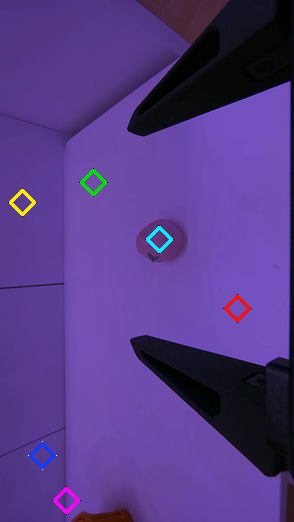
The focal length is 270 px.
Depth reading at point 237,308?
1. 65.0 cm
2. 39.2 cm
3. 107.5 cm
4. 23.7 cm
2. 39.2 cm

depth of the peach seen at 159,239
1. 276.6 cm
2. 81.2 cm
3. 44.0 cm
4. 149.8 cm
3. 44.0 cm

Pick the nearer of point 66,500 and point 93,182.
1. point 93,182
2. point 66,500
1. point 93,182

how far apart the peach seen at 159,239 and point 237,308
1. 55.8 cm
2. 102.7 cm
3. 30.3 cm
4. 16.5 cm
4. 16.5 cm

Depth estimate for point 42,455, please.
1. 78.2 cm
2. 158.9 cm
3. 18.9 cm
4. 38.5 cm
1. 78.2 cm

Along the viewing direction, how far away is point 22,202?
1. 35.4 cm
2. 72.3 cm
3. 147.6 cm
2. 72.3 cm

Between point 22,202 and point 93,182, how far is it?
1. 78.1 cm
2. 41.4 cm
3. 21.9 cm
3. 21.9 cm

